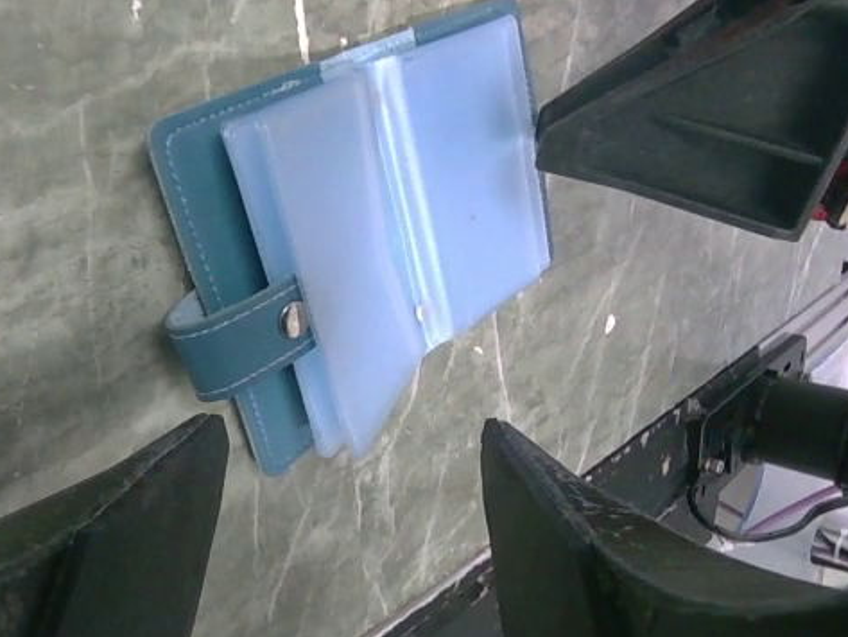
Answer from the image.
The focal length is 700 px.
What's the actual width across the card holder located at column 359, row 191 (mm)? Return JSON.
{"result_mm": 98}
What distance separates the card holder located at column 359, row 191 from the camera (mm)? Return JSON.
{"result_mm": 198}
